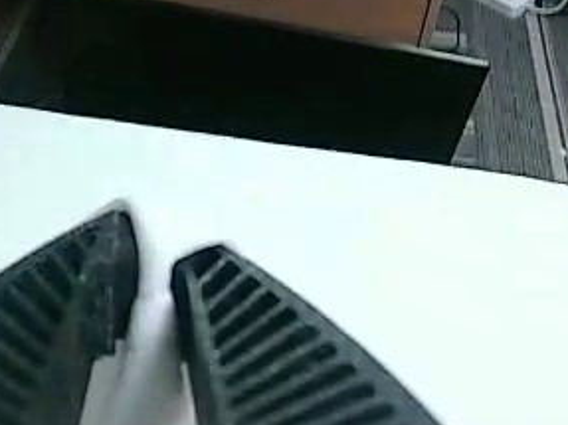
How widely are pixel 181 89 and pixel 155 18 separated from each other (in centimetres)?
11.8

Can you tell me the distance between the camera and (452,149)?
4.011 ft

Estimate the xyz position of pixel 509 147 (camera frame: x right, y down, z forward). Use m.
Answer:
(0.394, -0.117, 1.610)

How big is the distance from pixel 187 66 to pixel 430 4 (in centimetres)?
38.9

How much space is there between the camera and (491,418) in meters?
0.367

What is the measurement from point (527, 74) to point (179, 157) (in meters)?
1.420

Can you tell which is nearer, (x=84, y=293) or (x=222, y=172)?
(x=84, y=293)

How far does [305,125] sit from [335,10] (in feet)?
0.690

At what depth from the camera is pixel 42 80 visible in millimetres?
1580

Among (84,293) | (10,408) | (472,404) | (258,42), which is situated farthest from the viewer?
(258,42)

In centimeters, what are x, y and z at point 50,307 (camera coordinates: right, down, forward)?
(-2.9, 1.2, 10.9)

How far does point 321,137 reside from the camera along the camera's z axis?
1.211m

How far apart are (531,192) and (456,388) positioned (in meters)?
0.120

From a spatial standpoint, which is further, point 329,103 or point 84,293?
point 329,103

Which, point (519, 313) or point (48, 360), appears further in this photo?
point (519, 313)

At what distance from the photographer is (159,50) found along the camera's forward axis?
1.098m

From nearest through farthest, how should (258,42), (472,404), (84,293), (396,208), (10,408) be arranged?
(10,408)
(84,293)
(472,404)
(396,208)
(258,42)

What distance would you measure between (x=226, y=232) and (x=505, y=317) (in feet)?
0.414

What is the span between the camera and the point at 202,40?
42.61 inches

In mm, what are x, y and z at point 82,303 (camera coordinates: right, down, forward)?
(-25, 12, 112)

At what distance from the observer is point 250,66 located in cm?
111.1

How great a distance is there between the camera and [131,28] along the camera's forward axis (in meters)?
1.074

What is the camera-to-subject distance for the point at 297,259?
0.411 metres
